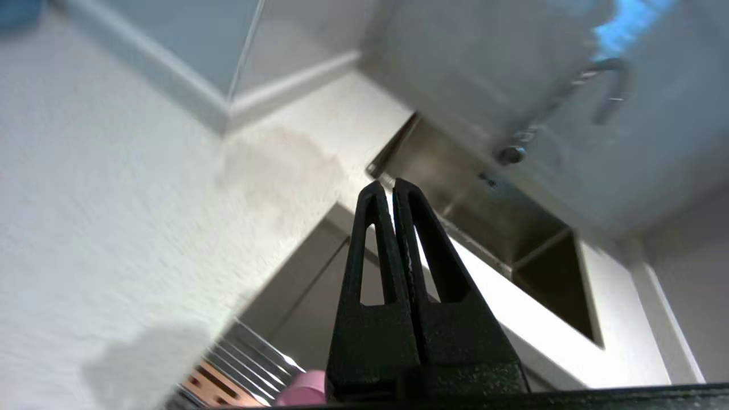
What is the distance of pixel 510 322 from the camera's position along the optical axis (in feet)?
1.943
